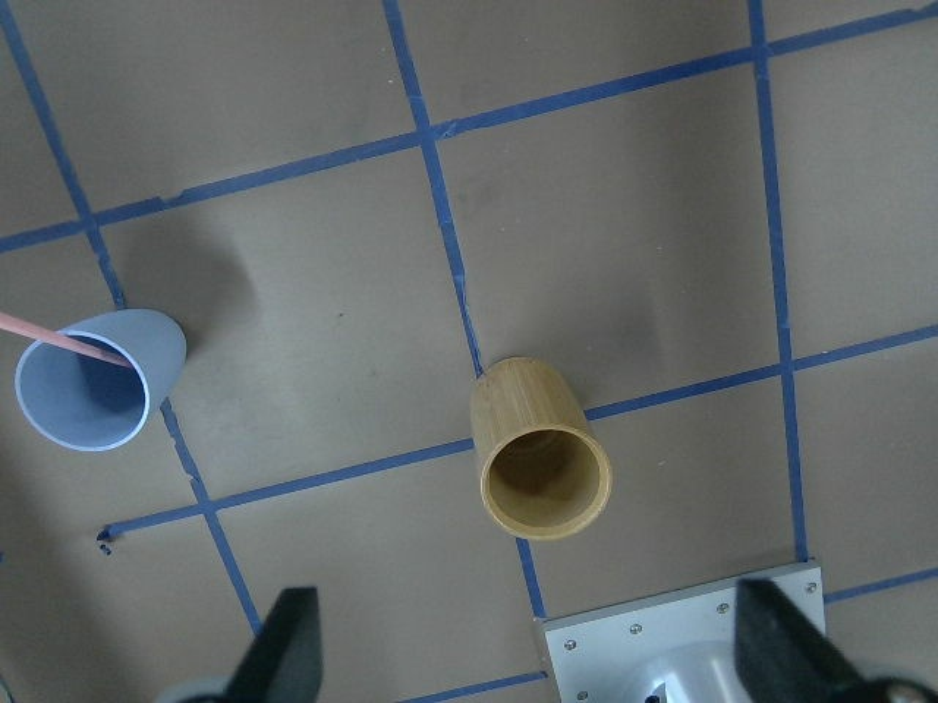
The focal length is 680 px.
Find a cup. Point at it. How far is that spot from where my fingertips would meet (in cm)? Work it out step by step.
Where the fingertips would meet: pixel (522, 596), depth ~ 16.0 cm
Cup: pixel (90, 403), depth ~ 45.7 cm
Forward = object depth - fingertip depth = 45.7 - 16.0 = 29.7 cm
Right of the fingertips ~ -26.8 cm
Down from the fingertips ~ -2.3 cm
Total distance = sqrt(forward**2 + right**2 + down**2) = sqrt(29.7**2 + (-26.8)**2 + (-2.3)**2) = 40.1 cm
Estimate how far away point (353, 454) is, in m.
0.547
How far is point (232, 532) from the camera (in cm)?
56.4
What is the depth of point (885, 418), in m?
0.564
